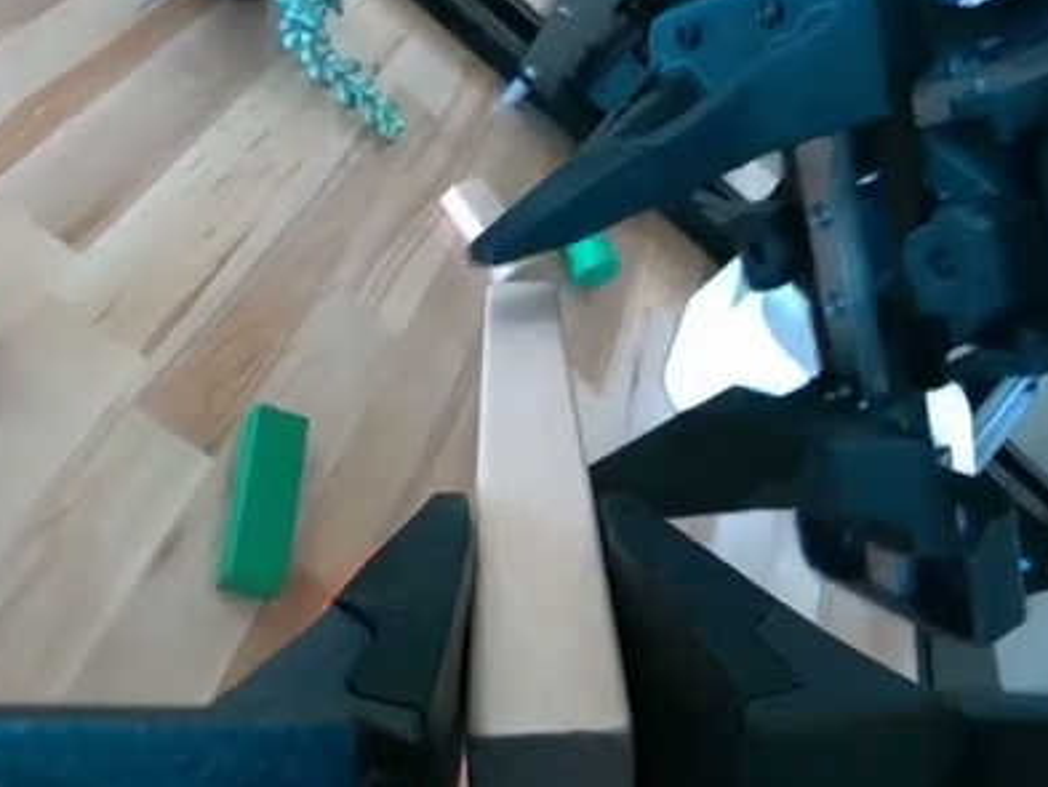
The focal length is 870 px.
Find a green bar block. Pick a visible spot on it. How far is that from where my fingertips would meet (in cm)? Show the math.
Where the fingertips would meet: pixel (535, 540), depth ~ 11.0 cm
Green bar block: pixel (276, 430), depth ~ 35.3 cm
Forward = object depth - fingertip depth = 35.3 - 11.0 = 24.3 cm
Right of the fingertips ~ -8.3 cm
Down from the fingertips ~ -0.2 cm
Straight-line distance = sqrt(forward**2 + right**2 + down**2) = sqrt(24.3**2 + (-8.3)**2 + (-0.2)**2) = 25.7 cm
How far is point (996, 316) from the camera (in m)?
0.177
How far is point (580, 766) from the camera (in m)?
0.077
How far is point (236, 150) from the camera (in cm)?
43.3
